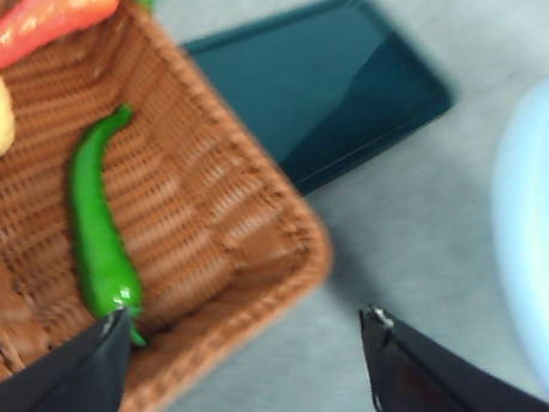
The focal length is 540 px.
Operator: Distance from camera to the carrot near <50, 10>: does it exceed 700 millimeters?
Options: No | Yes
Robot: No
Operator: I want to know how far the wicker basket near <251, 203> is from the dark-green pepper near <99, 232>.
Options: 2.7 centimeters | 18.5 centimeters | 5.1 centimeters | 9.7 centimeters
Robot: 9.7 centimeters
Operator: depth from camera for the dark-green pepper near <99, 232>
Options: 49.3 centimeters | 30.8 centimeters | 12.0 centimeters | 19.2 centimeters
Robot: 30.8 centimeters
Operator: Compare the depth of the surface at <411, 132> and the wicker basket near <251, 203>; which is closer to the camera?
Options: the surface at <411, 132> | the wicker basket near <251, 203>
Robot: the wicker basket near <251, 203>
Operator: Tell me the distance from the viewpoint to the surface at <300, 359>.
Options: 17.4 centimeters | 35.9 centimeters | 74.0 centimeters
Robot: 35.9 centimeters
